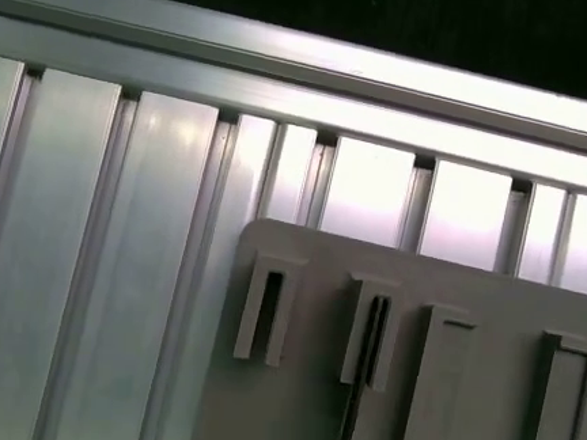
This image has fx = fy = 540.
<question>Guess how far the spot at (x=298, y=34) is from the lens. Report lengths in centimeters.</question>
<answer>The spot at (x=298, y=34) sits about 21.5 cm away.</answer>
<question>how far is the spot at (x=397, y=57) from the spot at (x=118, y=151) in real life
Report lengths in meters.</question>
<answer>0.115 m or so.</answer>
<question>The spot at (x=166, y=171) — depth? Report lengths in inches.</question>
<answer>8.2 in, roughly.</answer>
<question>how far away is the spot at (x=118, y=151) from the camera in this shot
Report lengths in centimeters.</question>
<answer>About 20.9 cm.</answer>
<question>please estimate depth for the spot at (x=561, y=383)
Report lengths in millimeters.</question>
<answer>190 mm from the camera.</answer>
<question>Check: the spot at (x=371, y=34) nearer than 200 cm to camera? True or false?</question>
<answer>true</answer>
